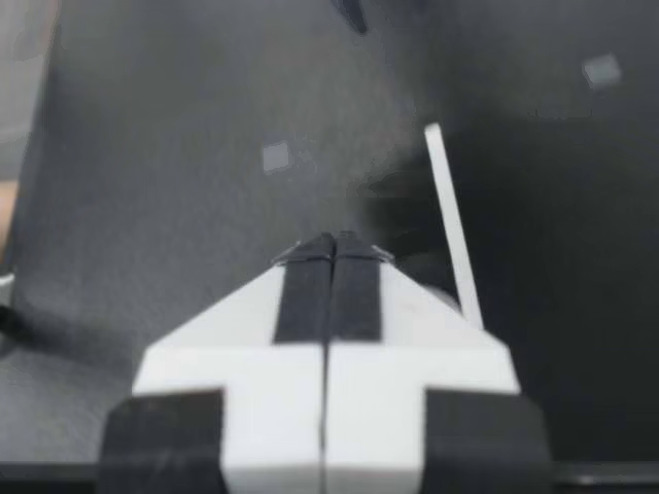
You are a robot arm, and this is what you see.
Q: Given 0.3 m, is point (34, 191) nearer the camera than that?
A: No.
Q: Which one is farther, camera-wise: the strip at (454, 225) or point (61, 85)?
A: point (61, 85)
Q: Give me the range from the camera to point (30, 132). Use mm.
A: 553
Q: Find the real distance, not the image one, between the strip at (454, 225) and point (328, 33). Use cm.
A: 20.6
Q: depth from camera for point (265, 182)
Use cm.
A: 43.8
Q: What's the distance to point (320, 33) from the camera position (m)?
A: 0.499
